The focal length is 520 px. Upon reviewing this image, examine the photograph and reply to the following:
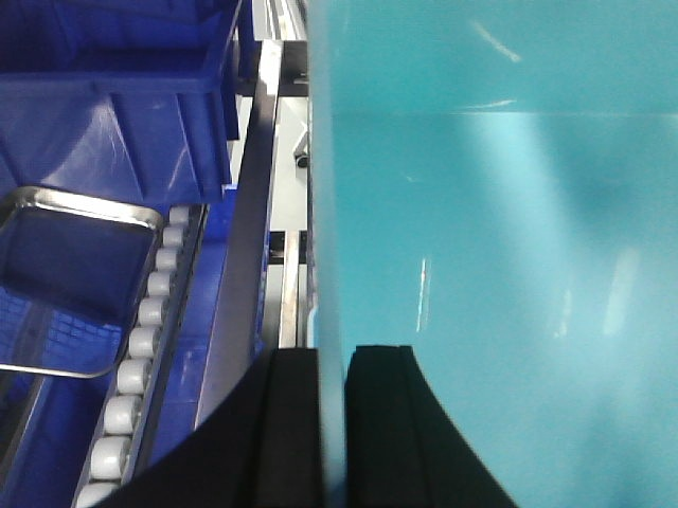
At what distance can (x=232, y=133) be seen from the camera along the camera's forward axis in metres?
0.669

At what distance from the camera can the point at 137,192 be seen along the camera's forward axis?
1.922ft

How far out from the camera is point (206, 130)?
1.780ft

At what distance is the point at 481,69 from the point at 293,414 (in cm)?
20.8

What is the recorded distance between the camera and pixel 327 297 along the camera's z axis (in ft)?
0.398

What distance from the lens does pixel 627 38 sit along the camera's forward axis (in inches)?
9.62

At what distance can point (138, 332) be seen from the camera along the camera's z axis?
48.0 centimetres

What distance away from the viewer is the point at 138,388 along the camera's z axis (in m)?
0.454

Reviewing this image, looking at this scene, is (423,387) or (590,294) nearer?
(423,387)

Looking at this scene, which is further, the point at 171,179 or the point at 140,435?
the point at 171,179

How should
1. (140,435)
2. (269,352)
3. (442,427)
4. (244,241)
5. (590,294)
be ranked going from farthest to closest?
(244,241), (140,435), (590,294), (269,352), (442,427)

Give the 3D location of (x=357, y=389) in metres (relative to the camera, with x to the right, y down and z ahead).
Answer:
(0.006, 0.030, 0.097)

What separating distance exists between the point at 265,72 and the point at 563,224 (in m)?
0.676

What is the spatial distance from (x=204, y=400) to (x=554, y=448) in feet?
0.880

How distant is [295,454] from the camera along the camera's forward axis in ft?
0.271

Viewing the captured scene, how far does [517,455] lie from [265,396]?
15.9cm

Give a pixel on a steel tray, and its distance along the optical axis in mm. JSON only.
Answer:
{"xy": [73, 275], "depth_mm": 545}

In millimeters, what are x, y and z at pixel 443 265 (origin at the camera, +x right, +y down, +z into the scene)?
(49, 14, 218)
